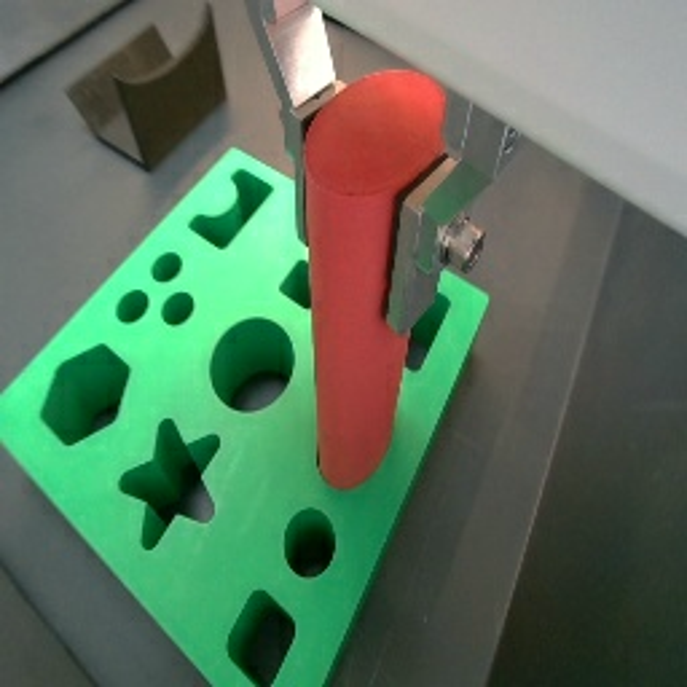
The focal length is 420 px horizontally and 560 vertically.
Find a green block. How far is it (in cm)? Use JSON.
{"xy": [218, 516], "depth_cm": 22.4}
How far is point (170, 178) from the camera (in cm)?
41.6
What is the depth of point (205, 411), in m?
0.250
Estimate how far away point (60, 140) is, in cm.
44.4
